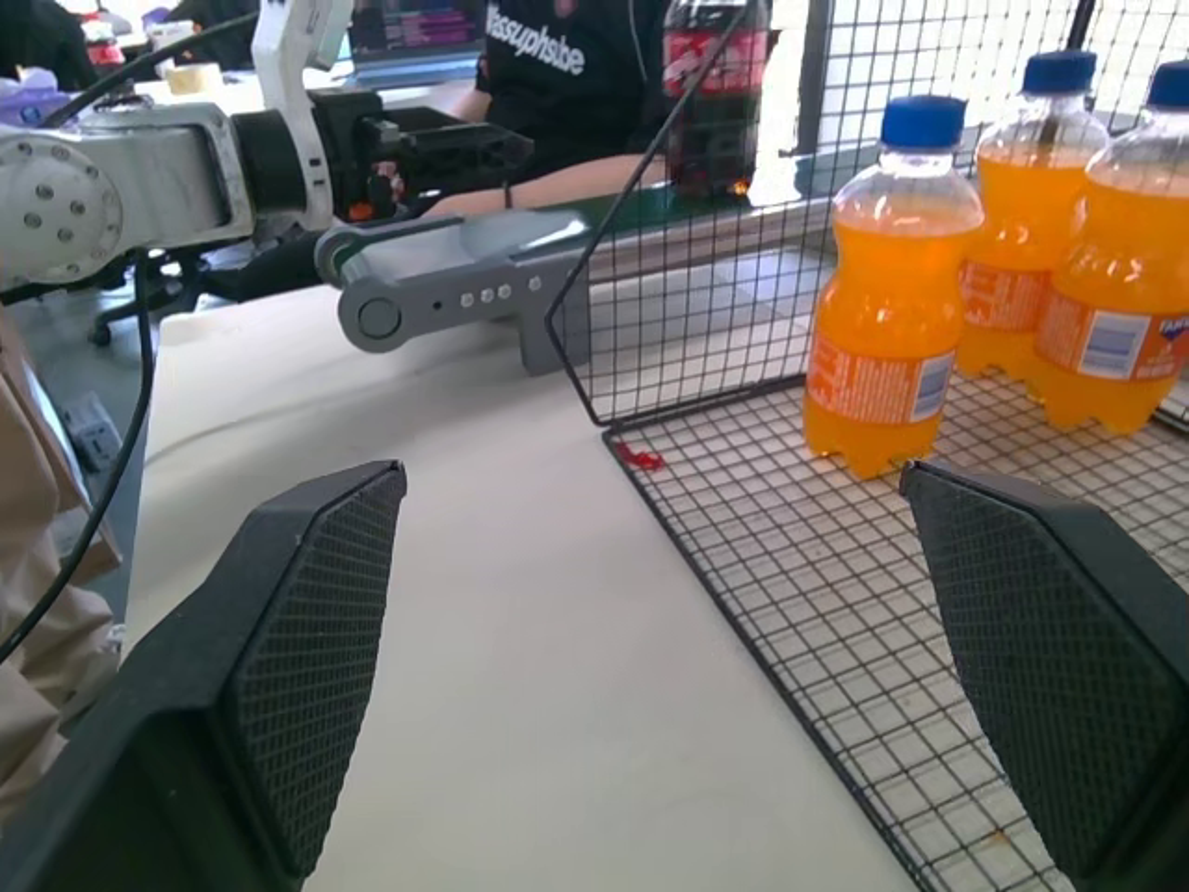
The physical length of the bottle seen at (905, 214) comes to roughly 16 centimeters.
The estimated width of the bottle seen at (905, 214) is 5 centimeters.
